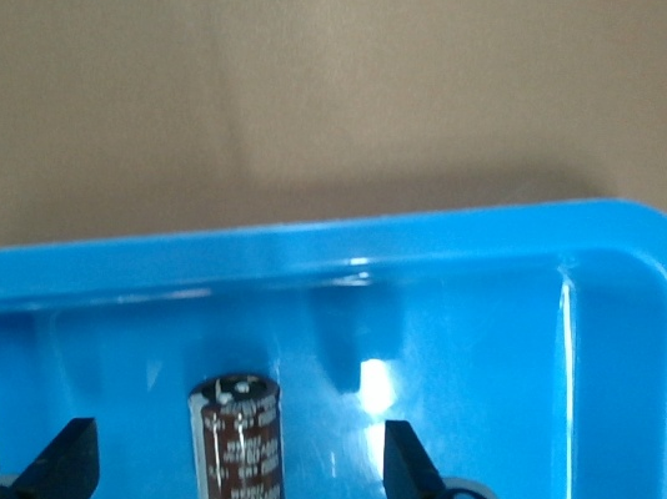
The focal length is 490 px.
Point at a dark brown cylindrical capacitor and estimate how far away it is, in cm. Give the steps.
Position in the image: (232, 407)
Opposite edges: (195, 460), (281, 456)
Apparent size = √((281 - 195)² + (460 - 456)²) = 86 px
Real size ≈ 2.8 cm
Distance = focal length · real size / apparent size = 490 · 2.8 / 86 = 16.0 cm
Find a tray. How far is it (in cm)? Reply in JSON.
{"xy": [505, 329], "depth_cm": 17.4}
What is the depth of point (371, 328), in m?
0.173
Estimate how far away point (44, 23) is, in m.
0.158
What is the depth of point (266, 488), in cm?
15.4
